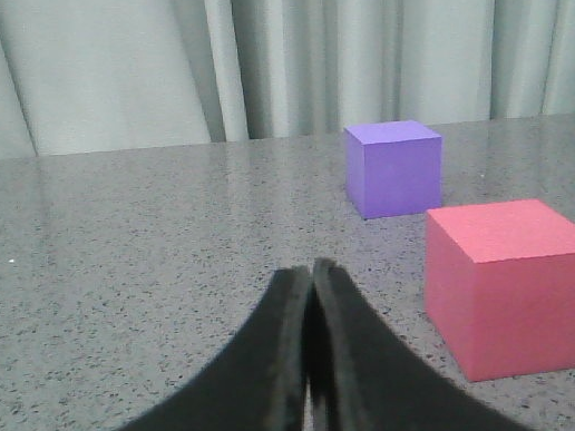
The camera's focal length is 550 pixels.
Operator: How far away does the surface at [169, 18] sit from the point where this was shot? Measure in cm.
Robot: 59 cm.
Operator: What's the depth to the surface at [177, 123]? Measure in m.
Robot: 0.64 m, roughly.
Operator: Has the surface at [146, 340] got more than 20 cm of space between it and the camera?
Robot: yes
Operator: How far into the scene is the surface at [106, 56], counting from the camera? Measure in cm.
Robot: Approximately 60 cm.
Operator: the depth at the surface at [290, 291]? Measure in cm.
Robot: Approximately 11 cm.
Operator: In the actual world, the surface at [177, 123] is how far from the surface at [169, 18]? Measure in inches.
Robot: Somewhere around 5 in.
